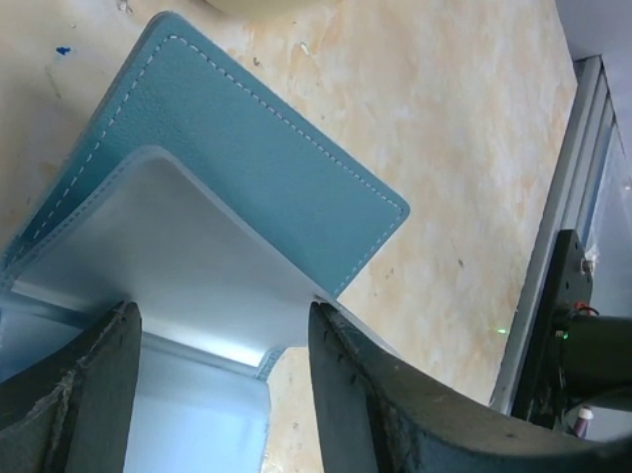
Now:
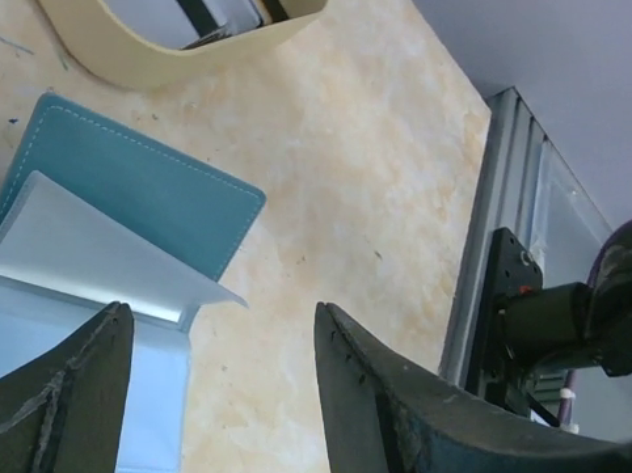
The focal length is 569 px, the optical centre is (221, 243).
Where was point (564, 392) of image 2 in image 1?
[583, 412]
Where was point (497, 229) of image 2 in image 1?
[563, 230]
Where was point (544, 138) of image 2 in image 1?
[613, 120]
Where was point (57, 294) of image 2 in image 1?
hidden
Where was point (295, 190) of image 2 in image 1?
[396, 178]
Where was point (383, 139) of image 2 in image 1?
[485, 112]
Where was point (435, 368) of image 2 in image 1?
[489, 397]
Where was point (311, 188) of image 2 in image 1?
[412, 175]
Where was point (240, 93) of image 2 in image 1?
[356, 35]
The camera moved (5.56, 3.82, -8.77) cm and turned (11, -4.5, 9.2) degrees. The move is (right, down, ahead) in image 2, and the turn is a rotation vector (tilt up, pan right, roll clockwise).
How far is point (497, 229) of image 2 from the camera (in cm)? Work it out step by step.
Same point in image 1: (563, 230)
Lens distortion: small
Without the rotation = (563, 230) rotated by (-11, 4.5, -9.2) degrees = (631, 280)
Shift in x = 631 - 497 = 134 px
Pixels from centre = 631 - 221 = 410 px
Depth = (focal length * move right - pixels from centre * move ahead) / shift = (569 * 5.56 - 410 * (-8.77)) / 134 = (3163.64 - (-3595.7)) / 134 = 6759.34 / 134 = 50.4 cm
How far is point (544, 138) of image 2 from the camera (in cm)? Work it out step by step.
Same point in image 1: (613, 120)
Lens distortion: small
Without the rotation = (613, 120) rotated by (-11, 4.5, -9.2) degrees = (650, 161)
Shift in x = 650 - 544 = 106 px
Pixels from centre = 650 - 221 = 429 px
Depth = (focal length * move right - pixels from centre * move ahead) / shift = (569 * 5.56 - 429 * (-8.77)) / 106 = (3163.64 - (-3762.33)) / 106 = 6925.97 / 106 = 65.3 cm
